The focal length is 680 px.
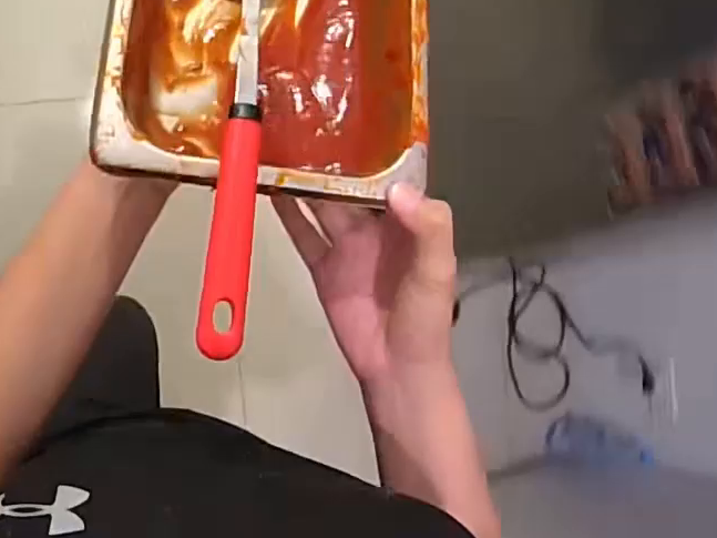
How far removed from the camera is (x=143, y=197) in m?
0.350

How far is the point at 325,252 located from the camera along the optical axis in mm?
378

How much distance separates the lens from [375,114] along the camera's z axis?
13.43 inches

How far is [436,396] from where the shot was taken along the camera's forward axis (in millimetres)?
347

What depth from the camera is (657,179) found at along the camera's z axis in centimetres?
52.7

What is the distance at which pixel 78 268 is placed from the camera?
0.329m

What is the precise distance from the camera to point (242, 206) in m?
0.281
